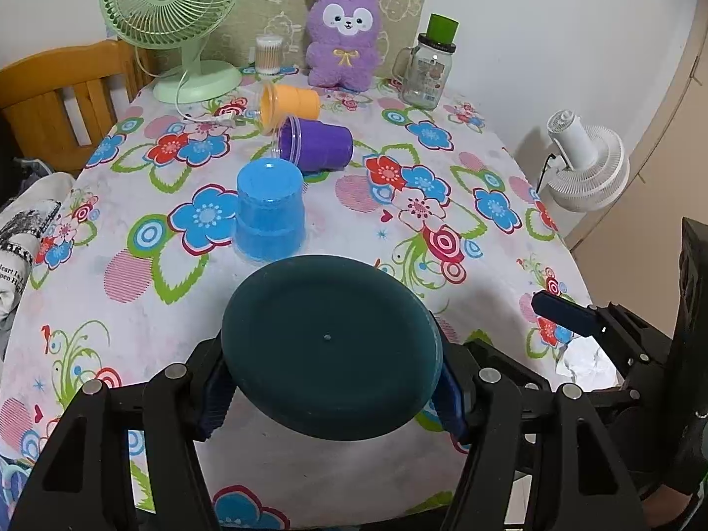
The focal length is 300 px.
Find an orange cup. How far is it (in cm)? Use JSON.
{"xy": [281, 101], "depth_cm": 36.3}
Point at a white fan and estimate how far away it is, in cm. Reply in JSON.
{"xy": [586, 193], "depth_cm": 56.2}
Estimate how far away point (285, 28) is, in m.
0.51
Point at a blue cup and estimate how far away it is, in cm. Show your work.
Pixel: (270, 210)
Endpoints: (237, 209), (304, 209)
Apparent span = 304 − 237 = 67 px
Physical span ≈ 5.5 cm
Depth = focal length × physical span / apparent span = 300 × 5.5 / 67 = 24.6 cm
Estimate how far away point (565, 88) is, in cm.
61.2
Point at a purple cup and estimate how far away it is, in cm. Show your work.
Pixel: (314, 146)
Endpoints: (309, 172), (319, 121)
Apparent span = √((319 − 309)² + (172 − 121)²) = 52 px
Physical span ≈ 5.9 cm
Depth = focal length × physical span / apparent span = 300 × 5.9 / 52 = 34.0 cm
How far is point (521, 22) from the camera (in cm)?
48.5
